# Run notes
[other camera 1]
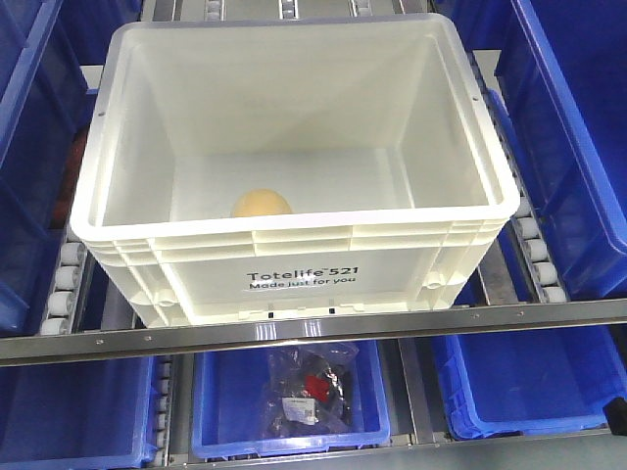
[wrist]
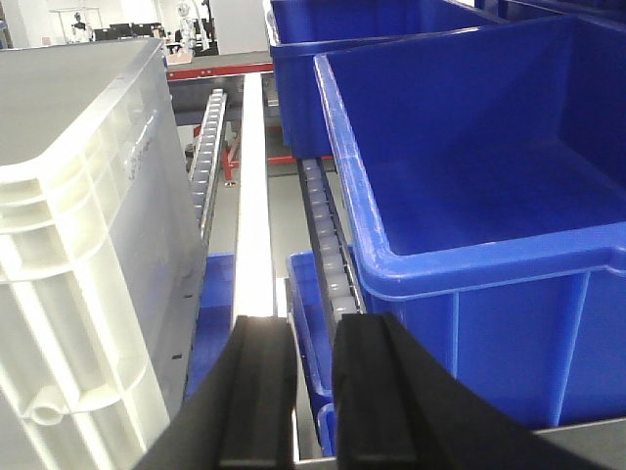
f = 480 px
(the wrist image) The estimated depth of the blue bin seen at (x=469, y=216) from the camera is 560 millimeters.
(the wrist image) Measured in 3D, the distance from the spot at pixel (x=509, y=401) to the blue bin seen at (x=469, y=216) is 280 millimeters.
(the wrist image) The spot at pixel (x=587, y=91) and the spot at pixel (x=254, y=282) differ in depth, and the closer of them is the spot at pixel (x=254, y=282).
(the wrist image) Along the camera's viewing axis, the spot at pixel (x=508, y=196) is 589 millimeters out.
